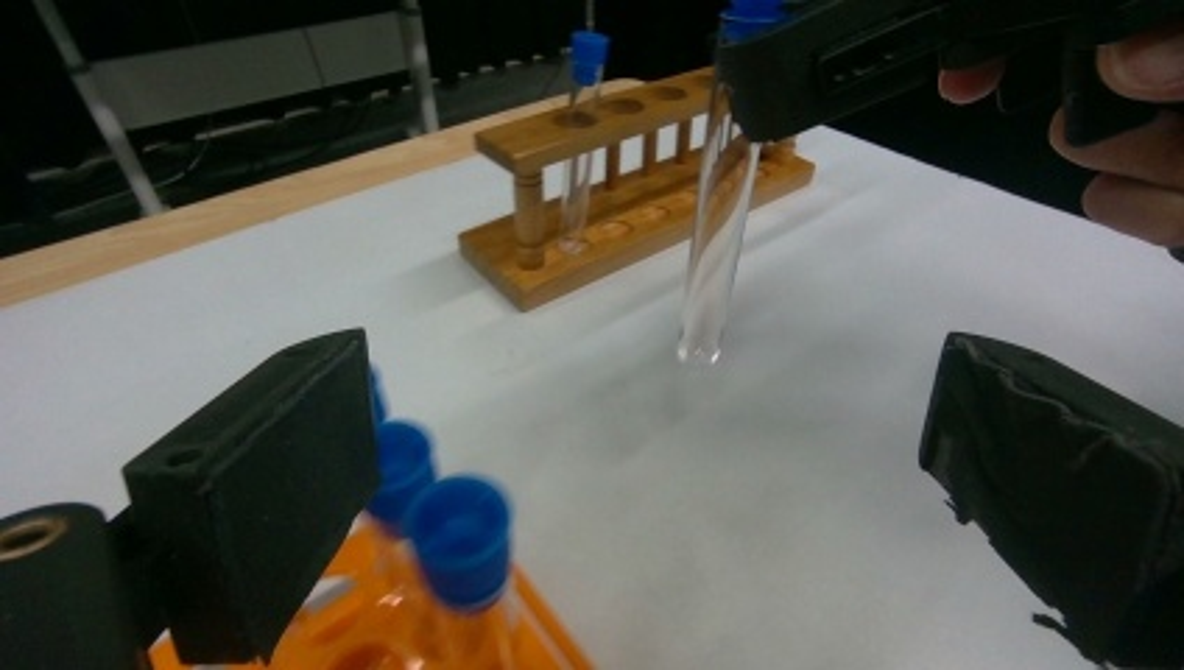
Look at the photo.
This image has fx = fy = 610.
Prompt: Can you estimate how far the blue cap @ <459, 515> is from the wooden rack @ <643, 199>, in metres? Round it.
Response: The estimated distance from the blue cap @ <459, 515> to the wooden rack @ <643, 199> is 0.31 metres.

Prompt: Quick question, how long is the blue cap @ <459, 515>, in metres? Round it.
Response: From one end to the other, the blue cap @ <459, 515> is roughly 0.02 metres.

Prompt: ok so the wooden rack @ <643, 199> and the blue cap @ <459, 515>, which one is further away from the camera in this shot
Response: In this photo, of the wooden rack @ <643, 199> and the blue cap @ <459, 515>, the more distant one is the wooden rack.

